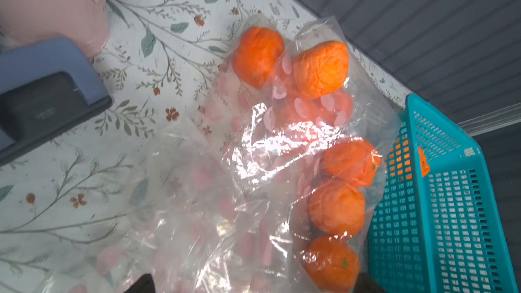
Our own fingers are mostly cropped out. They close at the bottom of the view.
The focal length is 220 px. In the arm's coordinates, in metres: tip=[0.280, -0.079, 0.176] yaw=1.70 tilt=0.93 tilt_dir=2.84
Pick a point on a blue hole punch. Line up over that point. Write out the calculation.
Blue hole punch: pixel (25, 99)
Going straight down, the gripper lands at: (178, 262)
Error right in the picture ≈ -0.144 m
Error up in the picture ≈ 0.126 m
Picture right, in the arm's axes = (cos(yaw), sin(yaw)) = (cos(1.70), sin(1.70)) = (-0.129, 0.992)
Picture up, in the arm's axes = (-sin(yaw), cos(yaw)) = (-0.992, -0.129)
Move = error right * picture right + error up * picture up = -0.144 * (-0.129, 0.992) + 0.126 * (-0.992, -0.129) = (-0.106, -0.159) m
Target = tip + move = (0.280, -0.079) + (-0.106, -0.159) = (0.174, -0.238) m
Distance to move = sqrt((-0.106)^2 + (-0.159)^2) = 0.191 m
Lined up before moving (within 0.02 m)? 0.191 >= 0.02, so no
